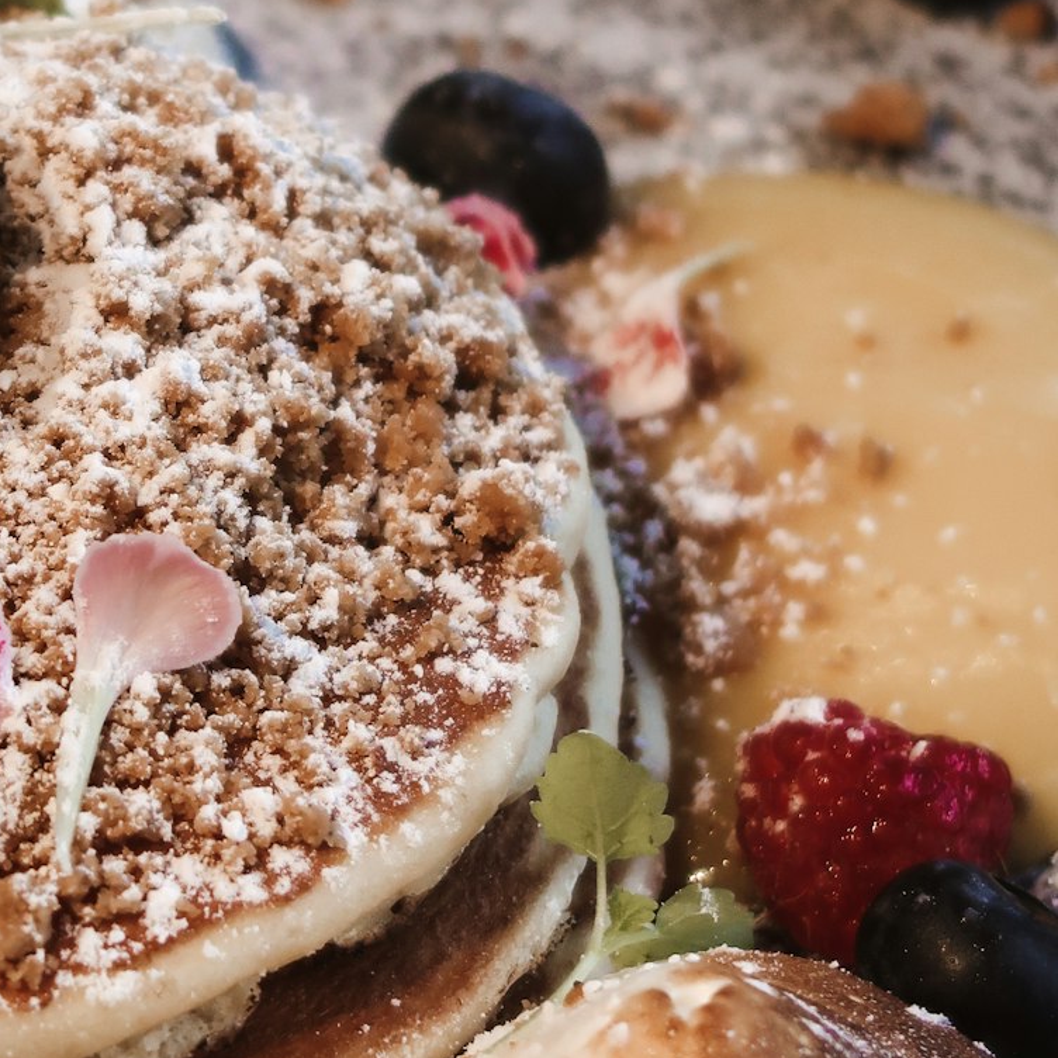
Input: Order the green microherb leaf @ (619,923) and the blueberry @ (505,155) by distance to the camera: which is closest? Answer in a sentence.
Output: Out of the green microherb leaf @ (619,923) and the blueberry @ (505,155), closest to the camera is the green microherb leaf.
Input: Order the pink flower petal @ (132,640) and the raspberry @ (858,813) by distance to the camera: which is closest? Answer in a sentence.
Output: Out of the pink flower petal @ (132,640) and the raspberry @ (858,813), closest to the camera is the pink flower petal.
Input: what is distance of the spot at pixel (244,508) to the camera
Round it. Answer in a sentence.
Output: In camera coordinates, the spot at pixel (244,508) has a depth of 20cm.
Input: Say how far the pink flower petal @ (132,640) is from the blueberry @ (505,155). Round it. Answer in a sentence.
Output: The segment joining the pink flower petal @ (132,640) and the blueberry @ (505,155) has a length of 9cm.
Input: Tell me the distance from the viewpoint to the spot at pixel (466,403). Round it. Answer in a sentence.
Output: The distance from the camera to the spot at pixel (466,403) is 21cm.
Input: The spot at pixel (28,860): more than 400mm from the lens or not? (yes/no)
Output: No
